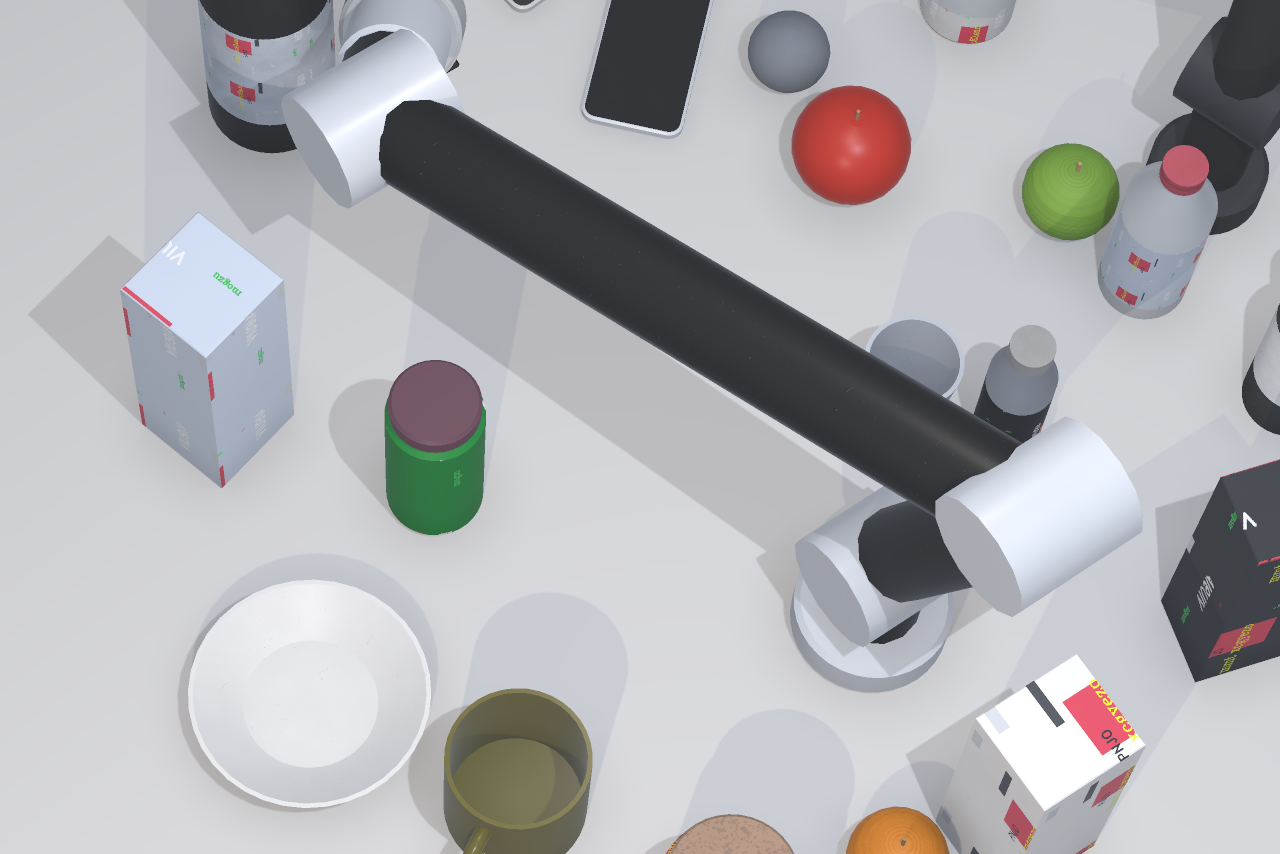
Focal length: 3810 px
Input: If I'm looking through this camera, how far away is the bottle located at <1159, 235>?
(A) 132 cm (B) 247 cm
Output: (B) 247 cm
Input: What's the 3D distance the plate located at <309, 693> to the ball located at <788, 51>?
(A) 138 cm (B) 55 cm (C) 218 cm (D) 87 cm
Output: (B) 55 cm
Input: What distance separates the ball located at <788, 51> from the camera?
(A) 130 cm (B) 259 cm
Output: (B) 259 cm
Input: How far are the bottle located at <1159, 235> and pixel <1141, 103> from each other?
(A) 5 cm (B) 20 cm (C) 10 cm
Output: (B) 20 cm
